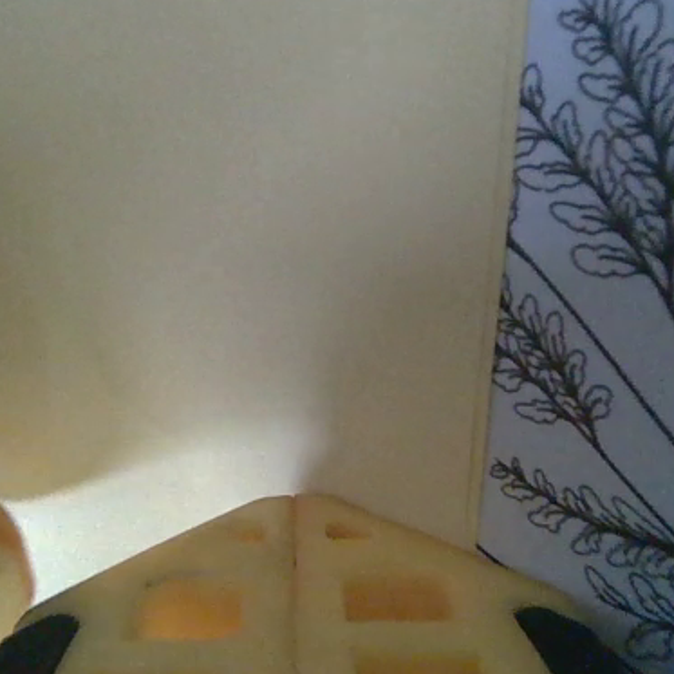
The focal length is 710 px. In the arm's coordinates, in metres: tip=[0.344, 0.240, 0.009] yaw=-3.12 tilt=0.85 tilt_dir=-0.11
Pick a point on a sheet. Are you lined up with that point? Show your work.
Sheet: pixel (210, 154)
Where the gripper would land, going straight down: (305, 524)
Gap right in the picture ~ -0.014 m
Gap up in the picture ~ 0.048 m
Picture right, in the arm's axes = (cos(yaw), sin(yaw)) = (cos(-3.12), sin(-3.12)) = (-1.000, -0.022)
Picture up, in the arm's axes = (-sin(yaw), cos(yaw)) = (0.022, -1.000)
Move = gap right * picture right + gap up * picture up = -0.014 * (-1.000, -0.022) + 0.048 * (0.022, -1.000) = (0.015, -0.048) m
Goal = tip + move = (0.344, 0.240) + (0.015, -0.048) = (0.359, 0.192) m
Length of the move = sqrt(0.015**2 + (-0.048)**2) = 0.050 m
Lined up (within 0.02 m)? 0.050 >= 0.02, so no
